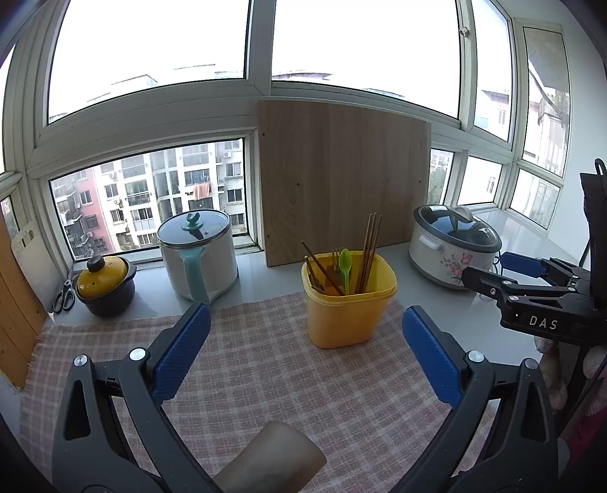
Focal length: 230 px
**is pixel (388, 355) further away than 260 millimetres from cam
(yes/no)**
Yes.

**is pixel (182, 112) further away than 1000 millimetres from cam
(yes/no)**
No.

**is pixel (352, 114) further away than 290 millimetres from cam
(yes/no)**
Yes.

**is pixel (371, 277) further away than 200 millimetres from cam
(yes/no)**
Yes.

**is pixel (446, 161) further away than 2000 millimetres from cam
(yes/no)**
No.

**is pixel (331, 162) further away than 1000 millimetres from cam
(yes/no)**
No.

